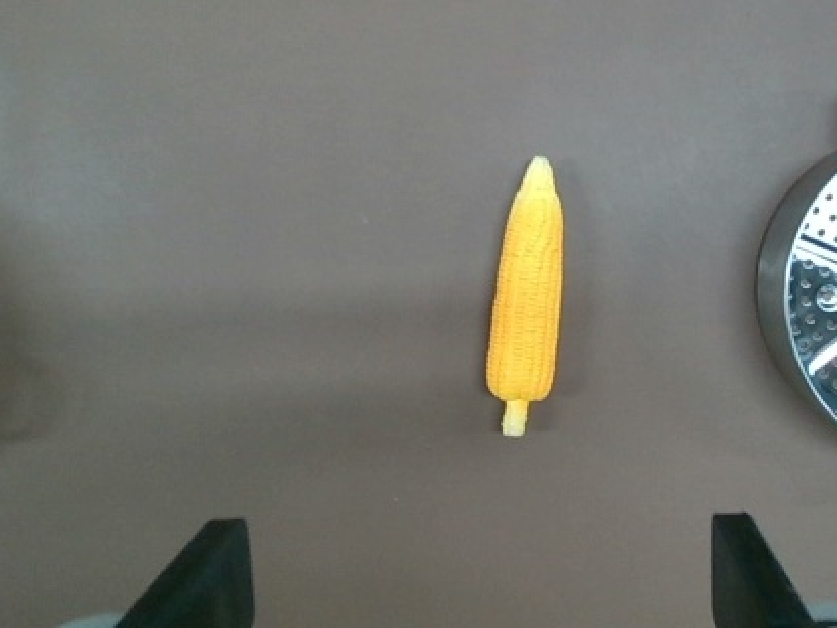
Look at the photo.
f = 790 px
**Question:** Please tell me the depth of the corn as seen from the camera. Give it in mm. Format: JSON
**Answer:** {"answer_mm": 569}

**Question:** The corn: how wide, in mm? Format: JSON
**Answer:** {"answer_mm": 51}

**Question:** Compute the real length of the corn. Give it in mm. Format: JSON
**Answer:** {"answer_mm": 213}

